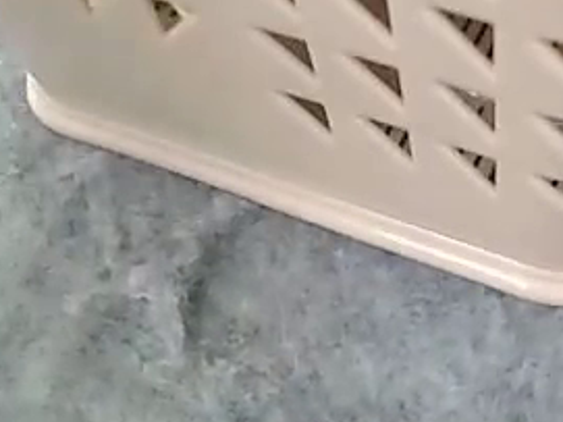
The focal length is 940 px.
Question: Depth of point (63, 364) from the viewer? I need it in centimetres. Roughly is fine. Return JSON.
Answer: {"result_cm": 19}

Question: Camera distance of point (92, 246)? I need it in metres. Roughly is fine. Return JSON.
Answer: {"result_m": 0.20}

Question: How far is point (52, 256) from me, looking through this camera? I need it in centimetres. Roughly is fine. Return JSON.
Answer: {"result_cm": 20}

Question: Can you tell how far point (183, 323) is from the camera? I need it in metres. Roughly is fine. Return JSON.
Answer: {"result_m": 0.19}

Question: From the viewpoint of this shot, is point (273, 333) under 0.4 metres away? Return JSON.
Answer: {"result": true}

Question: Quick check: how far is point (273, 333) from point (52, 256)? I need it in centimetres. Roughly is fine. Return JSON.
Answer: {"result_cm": 5}

